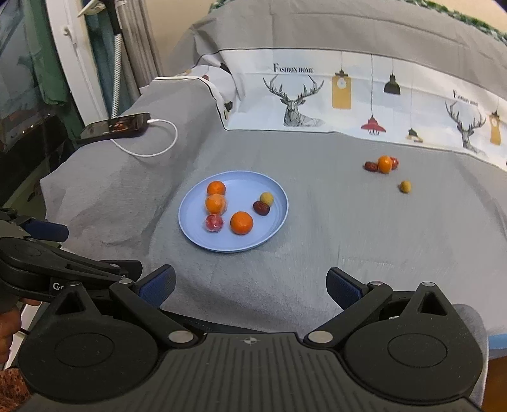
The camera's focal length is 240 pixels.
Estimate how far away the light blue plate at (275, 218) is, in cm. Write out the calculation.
Actual size: about 19.7 cm
Opposite edges: (178, 214), (288, 209)
Size in the image = sqrt((288 - 178)^2 + (214 - 209)^2) = 110 px
Depth = focal length * actual size / size in the image = 240 * 19.7 / 110 = 43.0 cm
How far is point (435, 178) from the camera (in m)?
0.45
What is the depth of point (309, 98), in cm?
66.2
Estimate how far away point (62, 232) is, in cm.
19.0
